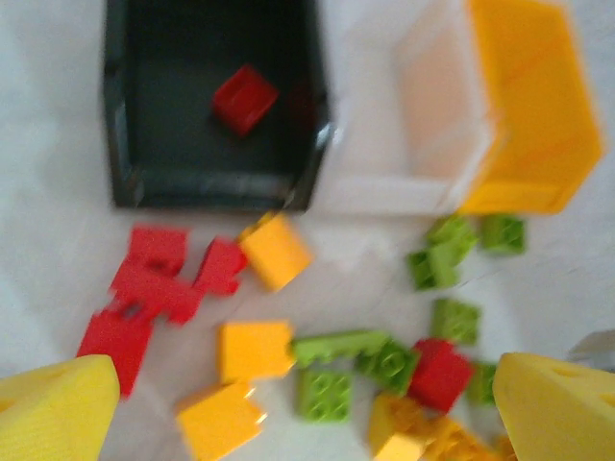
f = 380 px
| fingertips to the red lego at column 246, row 96 along approach axis | 8 inches |
| the red lego at column 246, row 96 lateral side | left |
| the yellow brick at column 274, row 249 range from camera | 9 inches |
